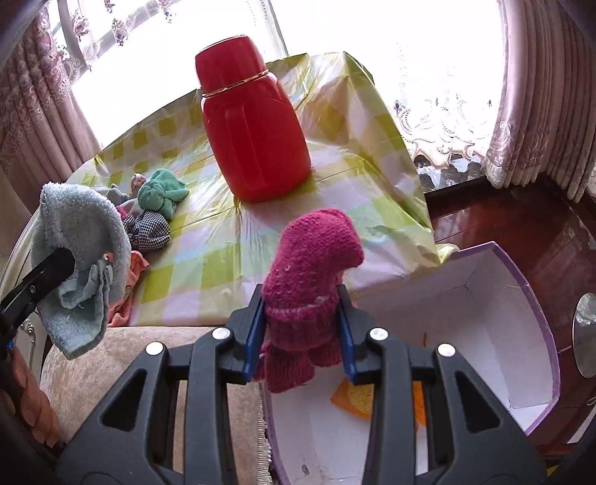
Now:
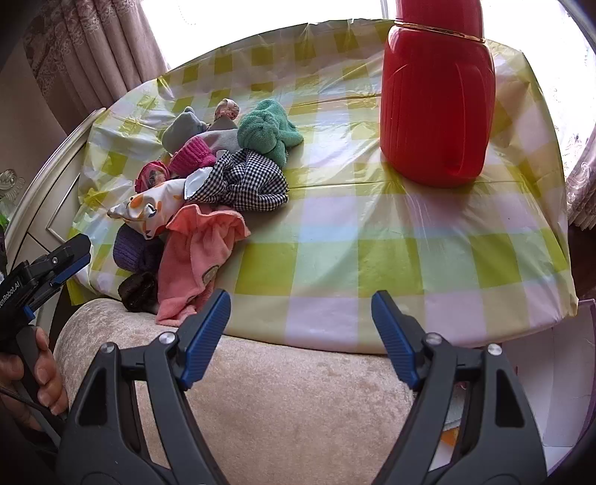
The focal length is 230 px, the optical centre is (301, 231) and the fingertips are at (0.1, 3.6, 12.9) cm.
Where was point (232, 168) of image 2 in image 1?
[134, 224]
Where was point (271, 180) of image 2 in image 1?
[158, 228]
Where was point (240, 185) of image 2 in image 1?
[138, 234]
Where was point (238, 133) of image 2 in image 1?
[138, 200]
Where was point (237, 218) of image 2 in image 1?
[138, 255]
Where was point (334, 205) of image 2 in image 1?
[196, 234]
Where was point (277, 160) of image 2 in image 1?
[165, 213]
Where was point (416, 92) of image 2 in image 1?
[219, 140]
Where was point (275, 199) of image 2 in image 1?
[160, 240]
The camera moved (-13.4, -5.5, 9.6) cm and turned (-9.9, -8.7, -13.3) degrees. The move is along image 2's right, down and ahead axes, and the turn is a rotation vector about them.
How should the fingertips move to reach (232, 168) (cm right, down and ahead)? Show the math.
Match in image 1: (134, 224)
Lens distortion: too large to triangulate
Estimated depth ≈ 23.5 cm
Right of the camera ≈ -7.5 cm
Down from the camera ≈ -6.9 cm
Offset = (right, down, depth) - fingertips = (-7.5, -6.9, 23.5) - (0.1, 3.6, 12.9) = (-7.6, -10.5, 10.6) cm
Would closing now pinch that exact spot? no
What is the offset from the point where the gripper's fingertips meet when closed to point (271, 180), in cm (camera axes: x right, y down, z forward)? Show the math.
Match in image 1: (158, 228)
Lens distortion: too large to triangulate
Estimated depth ≈ 24.2 cm
Right of the camera = (x - centre x) * depth / focal length = (271 - 301) * 24.2 / 230 = -3.2 cm
Down from the camera = (y - centre y) * depth / focal length = (180 - 231) * 24.2 / 230 = -5.4 cm
Offset = (right, down, depth) - fingertips = (-3.2, -5.4, 24.2) - (0.1, 3.6, 12.9) = (-3.3, -9.0, 11.3) cm
Would closing now pinch that exact spot? no
